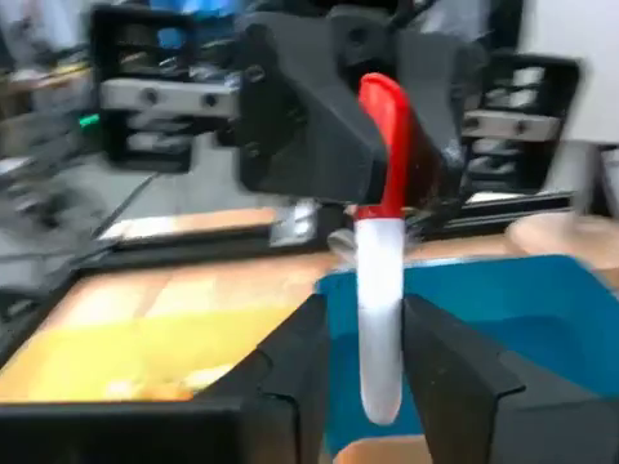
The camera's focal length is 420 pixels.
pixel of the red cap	x=384, y=129
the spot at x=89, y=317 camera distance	0.50m
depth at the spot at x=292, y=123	0.14m
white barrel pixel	x=381, y=309
